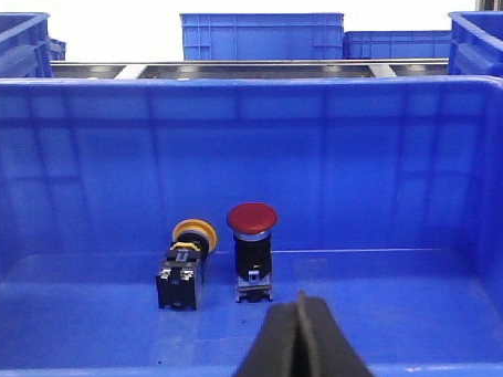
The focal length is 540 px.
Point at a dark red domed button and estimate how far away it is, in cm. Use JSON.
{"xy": [251, 219], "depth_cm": 39.0}
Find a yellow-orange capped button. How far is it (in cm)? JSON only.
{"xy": [192, 226], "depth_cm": 45.1}
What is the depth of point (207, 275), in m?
0.443
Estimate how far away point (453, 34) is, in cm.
63.0
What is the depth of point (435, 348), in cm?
37.4
